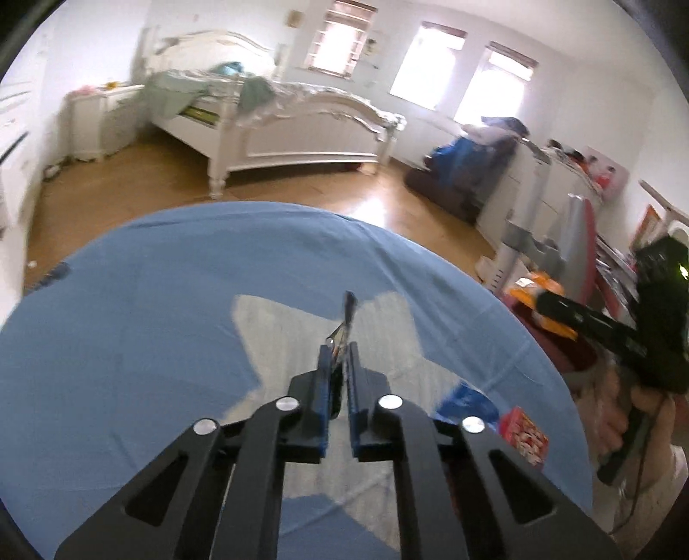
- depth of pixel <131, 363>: 0.4 feet
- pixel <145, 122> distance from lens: 5.4 feet
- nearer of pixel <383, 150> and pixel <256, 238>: Pixel <256, 238>
